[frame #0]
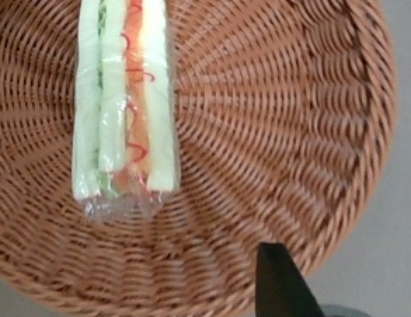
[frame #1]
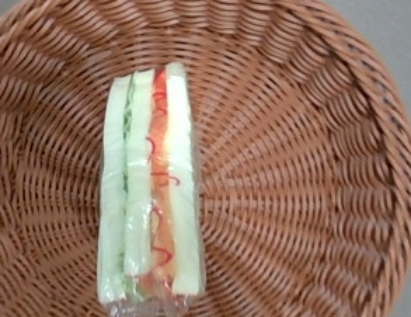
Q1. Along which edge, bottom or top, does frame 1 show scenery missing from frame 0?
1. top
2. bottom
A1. 1. top

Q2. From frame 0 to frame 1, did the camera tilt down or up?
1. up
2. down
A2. 1. up

